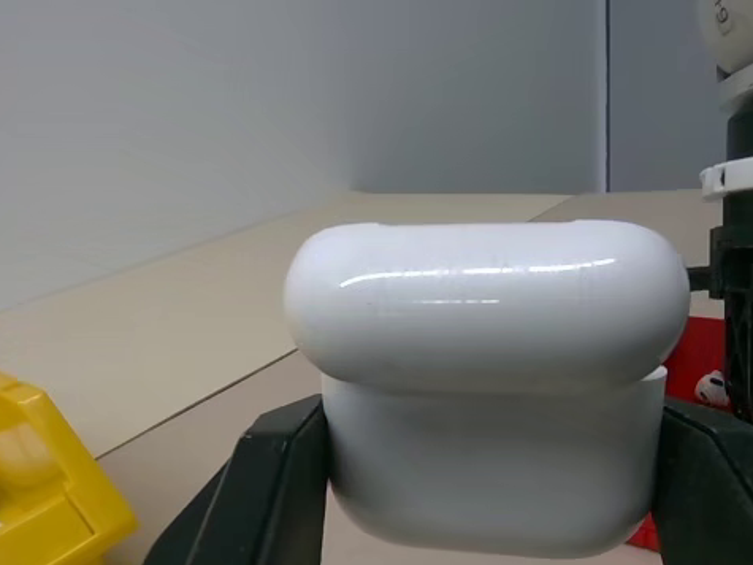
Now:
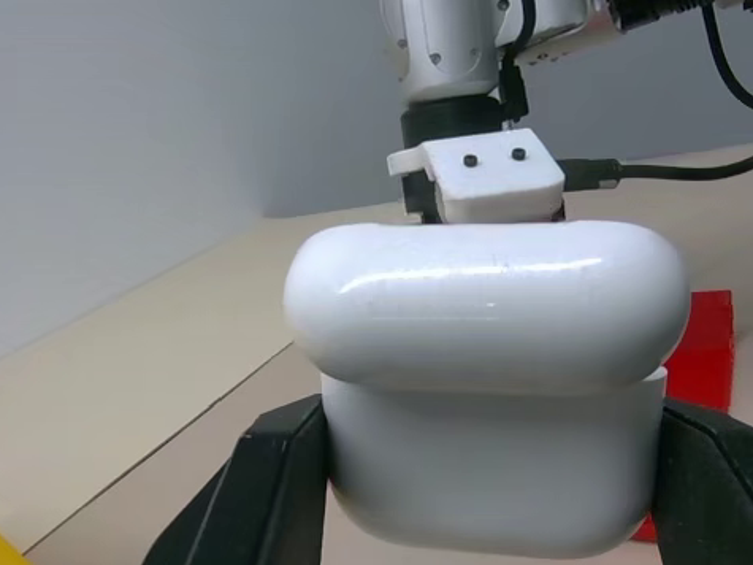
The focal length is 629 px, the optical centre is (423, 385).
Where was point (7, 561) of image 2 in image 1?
[80, 462]
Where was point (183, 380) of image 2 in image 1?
[255, 329]
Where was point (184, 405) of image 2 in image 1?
[254, 353]
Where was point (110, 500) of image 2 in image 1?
[173, 429]
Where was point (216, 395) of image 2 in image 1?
[286, 350]
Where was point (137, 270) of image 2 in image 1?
[224, 219]
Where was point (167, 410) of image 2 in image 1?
[237, 355]
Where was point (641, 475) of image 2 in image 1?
on the gripper
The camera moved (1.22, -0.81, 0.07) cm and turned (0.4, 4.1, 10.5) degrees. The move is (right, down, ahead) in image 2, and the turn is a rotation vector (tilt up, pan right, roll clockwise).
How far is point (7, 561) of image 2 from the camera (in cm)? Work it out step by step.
Same point in image 1: (80, 462)
Lens distortion: too large to triangulate
Depth: about 21.6 cm
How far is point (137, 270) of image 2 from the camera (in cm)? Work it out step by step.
Same point in image 1: (224, 219)
Lens distortion: small
Without the rotation = (224, 219) rotated by (-0.4, -4.1, -10.5) degrees = (146, 263)
Disparity in x = 146 - 137 = 9 px, too small to triangulate
Depth: about 76.5 cm
